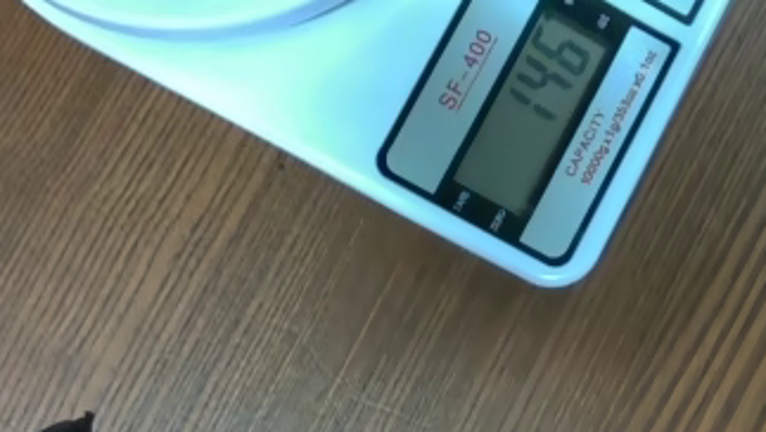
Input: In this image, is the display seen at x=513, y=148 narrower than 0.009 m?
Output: No
